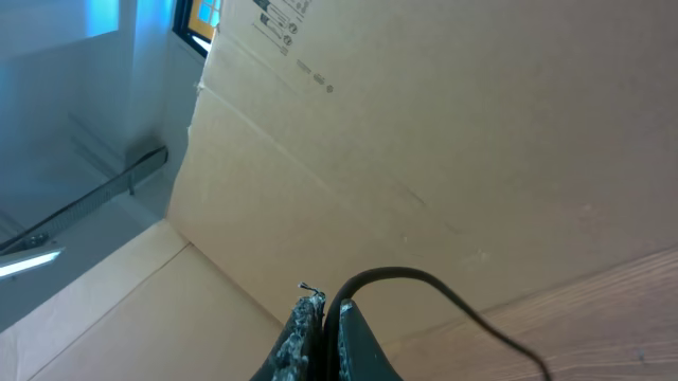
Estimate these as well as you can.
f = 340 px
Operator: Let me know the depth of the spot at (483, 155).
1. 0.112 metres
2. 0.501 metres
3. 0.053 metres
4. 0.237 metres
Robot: 2.
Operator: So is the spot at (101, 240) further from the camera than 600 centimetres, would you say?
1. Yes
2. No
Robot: 2.
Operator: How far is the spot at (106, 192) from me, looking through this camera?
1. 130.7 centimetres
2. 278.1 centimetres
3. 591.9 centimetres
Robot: 2.
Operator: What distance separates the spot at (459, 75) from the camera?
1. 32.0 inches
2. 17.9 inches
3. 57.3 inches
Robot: 2.
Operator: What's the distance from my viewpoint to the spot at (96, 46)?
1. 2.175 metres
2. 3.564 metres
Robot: 1.
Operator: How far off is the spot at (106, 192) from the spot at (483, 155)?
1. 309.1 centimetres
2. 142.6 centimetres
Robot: 1.
